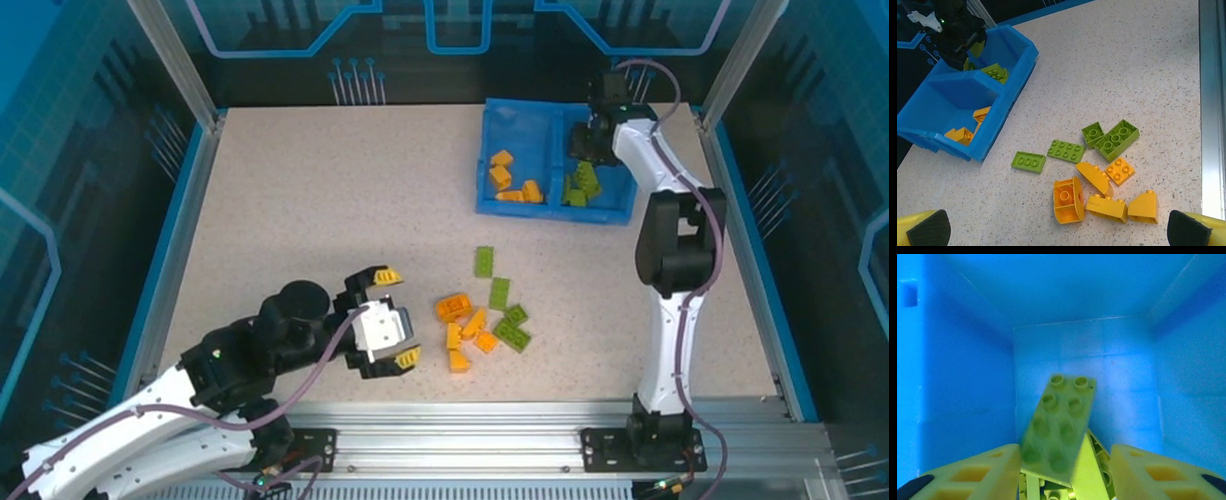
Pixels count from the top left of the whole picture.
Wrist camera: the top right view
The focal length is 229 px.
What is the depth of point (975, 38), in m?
0.470
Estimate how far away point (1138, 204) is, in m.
0.272
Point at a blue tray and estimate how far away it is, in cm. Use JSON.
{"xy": [1011, 87], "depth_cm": 49.8}
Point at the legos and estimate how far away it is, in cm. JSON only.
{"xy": [1067, 201], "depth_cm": 30.7}
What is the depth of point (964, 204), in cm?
44.1
